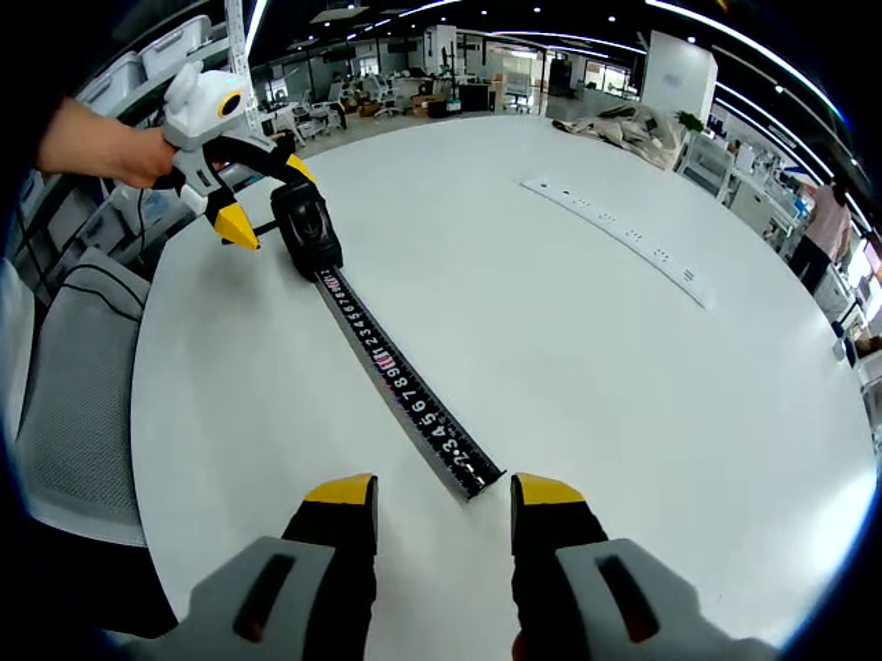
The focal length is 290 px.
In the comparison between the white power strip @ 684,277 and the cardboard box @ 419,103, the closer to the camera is the white power strip.
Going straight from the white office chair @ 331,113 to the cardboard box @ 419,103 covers 140 cm.
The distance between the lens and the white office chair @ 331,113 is 326 cm.
